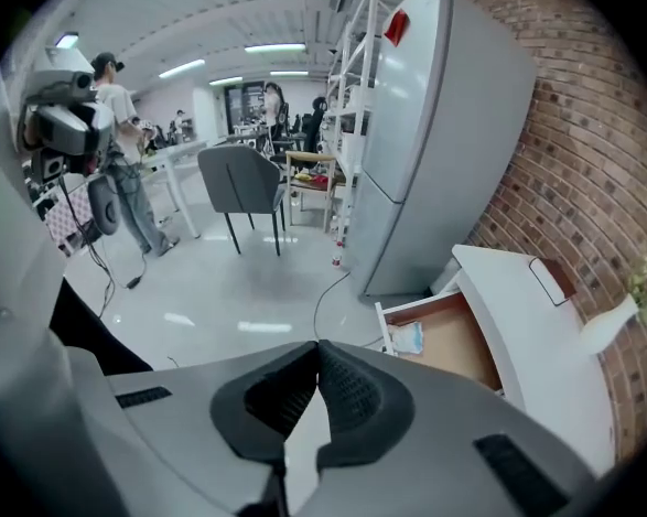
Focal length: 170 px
viewer distance to pixel (323, 325):
41.0 inches
viewer distance to pixel (387, 290):
46.3 inches
viewer distance to pixel (423, 194):
25.2 inches
viewer distance to pixel (445, 272):
42.1 inches
viewer distance to pixel (204, 197):
81.8 inches
viewer distance to pixel (332, 288):
49.3 inches
pixel (445, 272) → pixel (387, 290) length:
17.5 inches
pixel (236, 291) distance from lens:
44.5 inches
